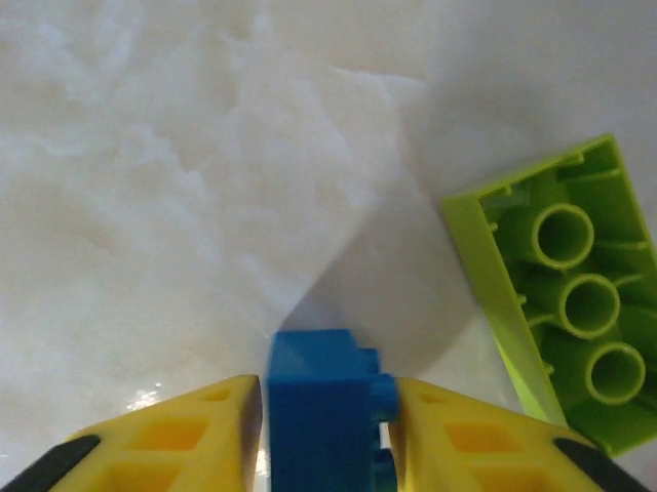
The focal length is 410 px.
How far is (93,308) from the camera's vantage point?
0.325 ft

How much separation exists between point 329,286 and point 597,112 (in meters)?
0.082

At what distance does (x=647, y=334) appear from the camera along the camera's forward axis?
0.089 meters

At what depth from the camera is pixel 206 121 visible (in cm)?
9.8

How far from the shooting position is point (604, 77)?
4.01 inches

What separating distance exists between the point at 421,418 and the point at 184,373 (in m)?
0.060

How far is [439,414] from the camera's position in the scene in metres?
0.071

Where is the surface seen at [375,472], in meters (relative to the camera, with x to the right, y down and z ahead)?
(0.010, 0.043, 0.078)

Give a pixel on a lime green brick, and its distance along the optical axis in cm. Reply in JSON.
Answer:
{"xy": [559, 297], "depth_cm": 8.3}

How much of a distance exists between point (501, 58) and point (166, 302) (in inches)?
4.07

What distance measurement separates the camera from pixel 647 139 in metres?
0.104

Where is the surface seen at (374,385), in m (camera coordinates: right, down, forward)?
(0.010, 0.026, 0.076)

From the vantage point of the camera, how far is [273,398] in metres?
0.073

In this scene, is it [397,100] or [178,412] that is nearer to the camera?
[178,412]

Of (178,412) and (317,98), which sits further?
(317,98)

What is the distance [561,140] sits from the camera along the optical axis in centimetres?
10.2

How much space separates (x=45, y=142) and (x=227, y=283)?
0.180 feet

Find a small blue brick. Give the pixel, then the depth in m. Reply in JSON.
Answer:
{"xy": [324, 410], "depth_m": 0.073}
